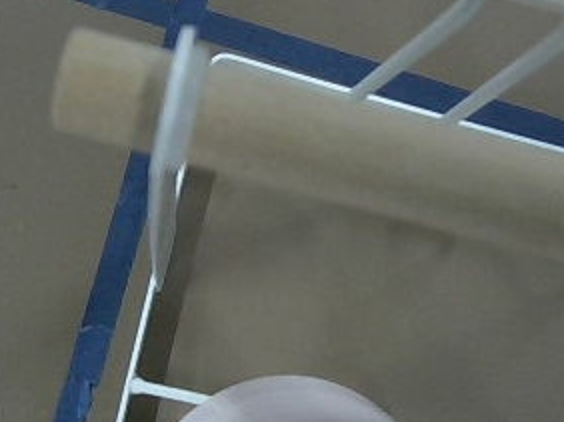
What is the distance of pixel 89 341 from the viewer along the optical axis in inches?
10.98

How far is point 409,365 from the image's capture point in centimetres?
28.8

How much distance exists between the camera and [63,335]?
278 millimetres

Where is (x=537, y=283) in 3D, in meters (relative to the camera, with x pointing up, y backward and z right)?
(-0.023, -0.298, 0.082)

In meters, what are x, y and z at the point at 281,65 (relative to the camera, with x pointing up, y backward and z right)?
(0.046, -0.301, 0.000)

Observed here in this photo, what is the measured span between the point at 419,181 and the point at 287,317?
17.2 cm

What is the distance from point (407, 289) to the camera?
0.960 feet

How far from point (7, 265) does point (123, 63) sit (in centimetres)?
17.8

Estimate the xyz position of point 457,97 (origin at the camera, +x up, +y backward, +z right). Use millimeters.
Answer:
(37, -306, 57)

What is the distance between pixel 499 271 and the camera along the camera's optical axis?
29.7 cm

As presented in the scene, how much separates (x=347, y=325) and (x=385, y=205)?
170 millimetres

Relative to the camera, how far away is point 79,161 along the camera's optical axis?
28.9cm

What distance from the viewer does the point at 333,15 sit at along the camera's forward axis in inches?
12.08

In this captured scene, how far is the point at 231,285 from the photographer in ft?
0.939

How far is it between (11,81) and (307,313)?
4.60 inches

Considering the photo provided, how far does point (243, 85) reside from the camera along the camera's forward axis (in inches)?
4.65

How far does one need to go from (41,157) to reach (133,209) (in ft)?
0.106
